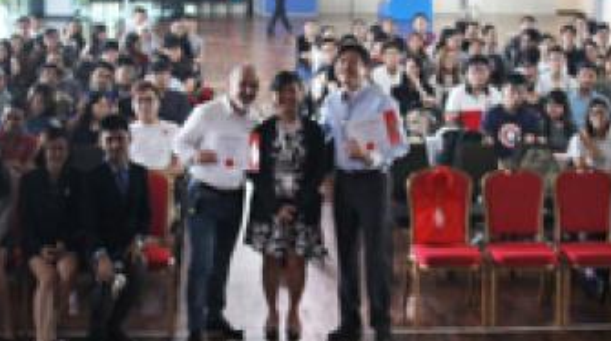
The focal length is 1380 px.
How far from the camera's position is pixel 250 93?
7788mm

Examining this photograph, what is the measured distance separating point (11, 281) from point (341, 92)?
243cm

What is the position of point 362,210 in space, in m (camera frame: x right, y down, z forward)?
(0.32, 0.23, 7.88)

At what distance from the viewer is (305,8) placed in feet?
95.1

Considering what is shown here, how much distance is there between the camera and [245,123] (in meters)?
7.94

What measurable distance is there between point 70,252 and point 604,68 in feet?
24.3

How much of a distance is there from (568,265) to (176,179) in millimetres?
2637

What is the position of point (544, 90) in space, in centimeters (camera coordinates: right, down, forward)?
(214, -72, 1238)

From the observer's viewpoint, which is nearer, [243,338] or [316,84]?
[243,338]

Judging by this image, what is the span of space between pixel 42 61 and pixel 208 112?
575 centimetres

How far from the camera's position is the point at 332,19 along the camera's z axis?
1139 inches

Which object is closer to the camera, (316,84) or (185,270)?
(185,270)

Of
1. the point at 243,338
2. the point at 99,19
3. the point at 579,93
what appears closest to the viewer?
the point at 243,338

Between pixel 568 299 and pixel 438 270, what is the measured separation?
2.84ft

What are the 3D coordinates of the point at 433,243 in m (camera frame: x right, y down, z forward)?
(0.77, 0.44, 8.35)

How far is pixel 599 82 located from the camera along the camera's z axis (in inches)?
514

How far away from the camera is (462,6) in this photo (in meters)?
30.1

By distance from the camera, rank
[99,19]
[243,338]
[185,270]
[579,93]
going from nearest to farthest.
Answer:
[243,338] < [185,270] < [579,93] < [99,19]

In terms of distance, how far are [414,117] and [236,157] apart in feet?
10.7

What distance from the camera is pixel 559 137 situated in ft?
33.9

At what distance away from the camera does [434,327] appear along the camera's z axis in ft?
27.7

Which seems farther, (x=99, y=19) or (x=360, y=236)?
(x=99, y=19)

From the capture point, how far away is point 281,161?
7.74 metres
